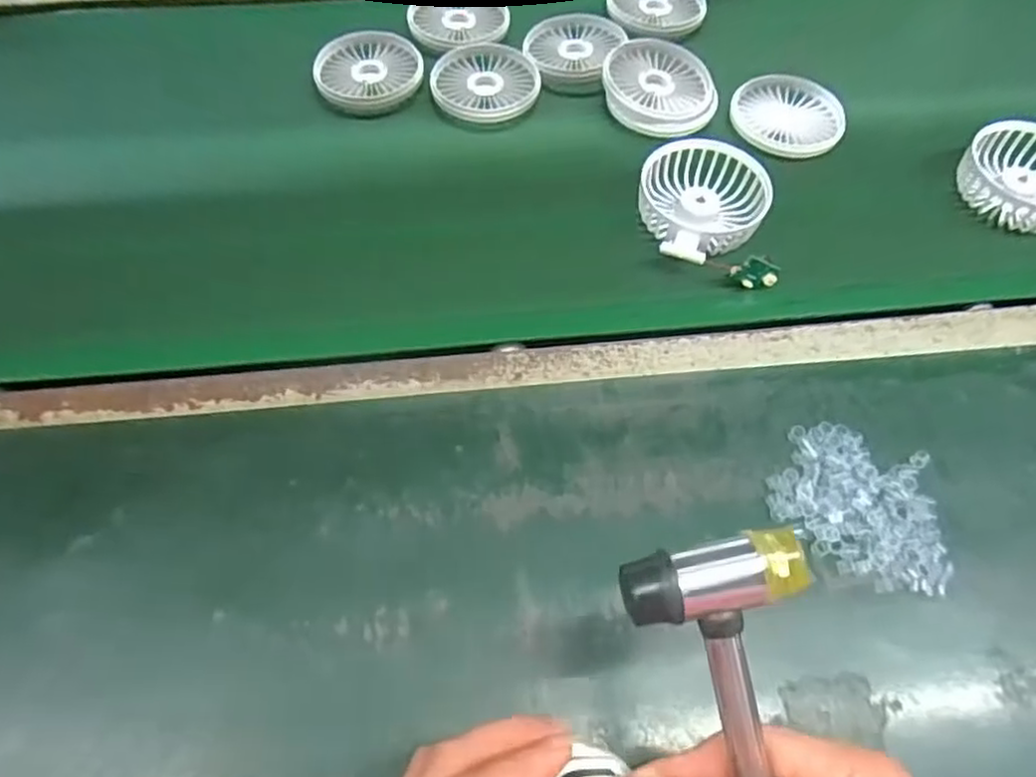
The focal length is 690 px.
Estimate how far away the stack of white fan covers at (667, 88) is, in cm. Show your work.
Opposite edges: (603, 88), (716, 89)
Real size ~ 9.0 cm
Size in pixels = sqrt((716 - 603)**2 + (89 - 88)**2) = 113 px
Distance from the camera = focal length * real size / size in pixels = 690 * 9.0 / 113 = 55.0 cm
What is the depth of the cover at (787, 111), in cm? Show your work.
Opposite edges: (729, 116), (846, 116)
Real size ~ 9.3 cm
Size in pixels = 846 - 729 = 117 px
Distance from the camera = focal length * real size / size in pixels = 690 * 9.3 / 117 = 54.8 cm
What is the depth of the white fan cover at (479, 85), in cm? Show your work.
Opposite edges: (428, 85), (542, 85)
Real size ~ 9.2 cm
Size in pixels = 542 - 428 = 114 px
Distance from the camera = focal length * real size / size in pixels = 690 * 9.2 / 114 = 55.7 cm
